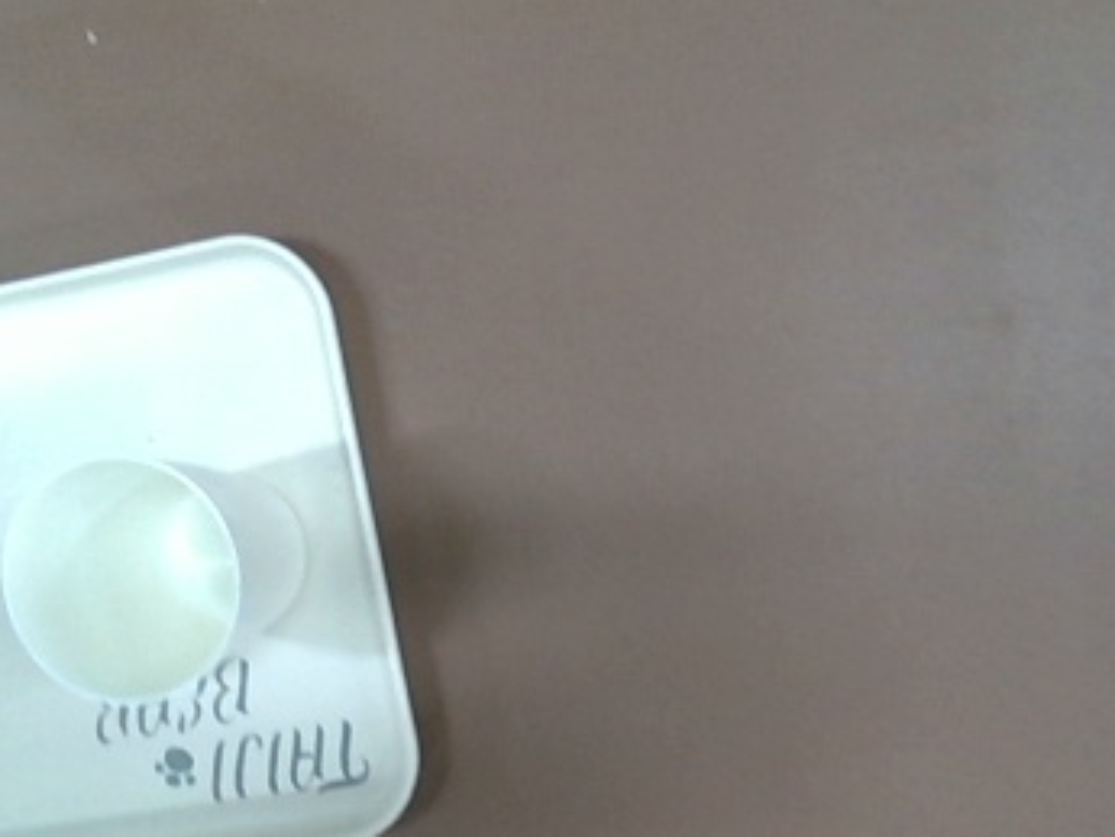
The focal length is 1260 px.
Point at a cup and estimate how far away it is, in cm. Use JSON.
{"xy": [127, 580], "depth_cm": 45.4}
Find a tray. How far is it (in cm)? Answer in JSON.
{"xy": [30, 360], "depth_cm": 45.7}
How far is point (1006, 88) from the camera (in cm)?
41.1
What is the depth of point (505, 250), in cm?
43.5
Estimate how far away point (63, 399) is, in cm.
45.7
